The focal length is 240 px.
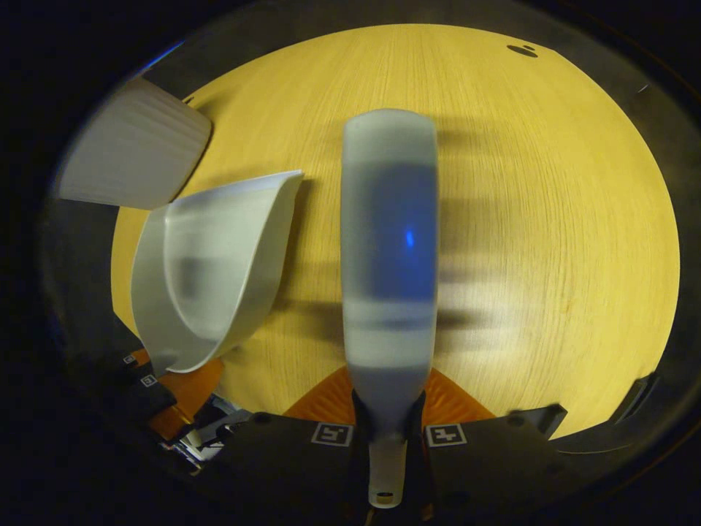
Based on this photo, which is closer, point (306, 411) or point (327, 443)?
point (327, 443)

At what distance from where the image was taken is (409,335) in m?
0.08

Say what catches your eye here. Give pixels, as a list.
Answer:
- wooden tabletop [558,241]
- dustpan [208,269]
- bin [127,150]

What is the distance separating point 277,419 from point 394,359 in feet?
0.18

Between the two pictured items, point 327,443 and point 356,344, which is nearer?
point 327,443

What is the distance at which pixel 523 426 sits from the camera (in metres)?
0.05

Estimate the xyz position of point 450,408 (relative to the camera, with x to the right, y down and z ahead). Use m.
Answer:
(0.040, 0.070, 0.075)

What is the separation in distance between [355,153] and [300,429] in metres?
0.11

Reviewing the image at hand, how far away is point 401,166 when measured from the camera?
0.238ft

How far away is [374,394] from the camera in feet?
0.28

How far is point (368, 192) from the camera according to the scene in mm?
76

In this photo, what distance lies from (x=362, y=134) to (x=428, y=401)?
0.13 m

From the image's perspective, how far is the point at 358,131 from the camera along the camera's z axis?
75 mm

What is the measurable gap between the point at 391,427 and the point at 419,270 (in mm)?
88

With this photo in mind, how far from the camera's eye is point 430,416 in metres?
0.07

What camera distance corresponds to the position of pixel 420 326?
7.9cm

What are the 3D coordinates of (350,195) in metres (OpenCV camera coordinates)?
(-0.001, -0.027, 0.080)
